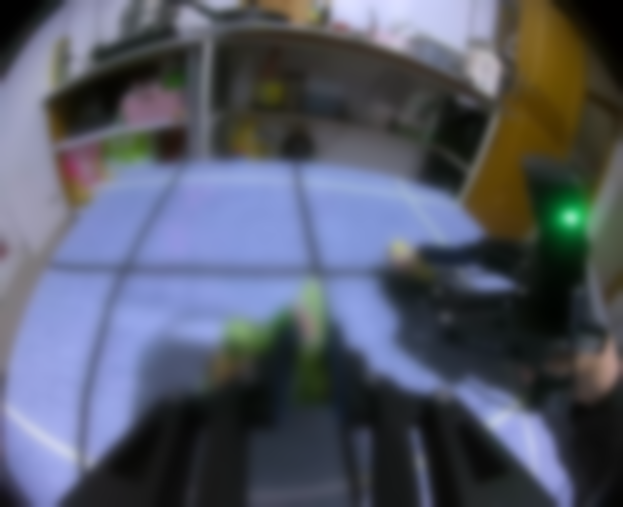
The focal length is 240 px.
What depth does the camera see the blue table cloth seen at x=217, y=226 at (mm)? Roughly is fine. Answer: about 210 mm
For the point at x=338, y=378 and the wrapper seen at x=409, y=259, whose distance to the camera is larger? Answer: the wrapper seen at x=409, y=259
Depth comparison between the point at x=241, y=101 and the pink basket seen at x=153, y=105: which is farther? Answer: the point at x=241, y=101
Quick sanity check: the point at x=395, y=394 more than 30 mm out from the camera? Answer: yes
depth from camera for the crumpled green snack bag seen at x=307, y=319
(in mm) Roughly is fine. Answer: about 107 mm
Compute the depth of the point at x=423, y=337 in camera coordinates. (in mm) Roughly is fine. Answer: about 163 mm
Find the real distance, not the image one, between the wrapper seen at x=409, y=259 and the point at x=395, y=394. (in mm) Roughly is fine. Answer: about 149 mm
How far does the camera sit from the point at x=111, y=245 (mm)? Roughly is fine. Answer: about 169 mm
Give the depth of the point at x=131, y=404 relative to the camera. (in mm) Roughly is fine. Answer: about 93 mm
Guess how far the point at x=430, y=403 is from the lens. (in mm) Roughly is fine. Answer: about 62 mm
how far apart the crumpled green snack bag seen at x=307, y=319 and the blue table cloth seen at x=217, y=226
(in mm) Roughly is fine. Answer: about 146 mm
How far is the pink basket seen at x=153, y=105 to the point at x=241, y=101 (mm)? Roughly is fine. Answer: about 376 mm
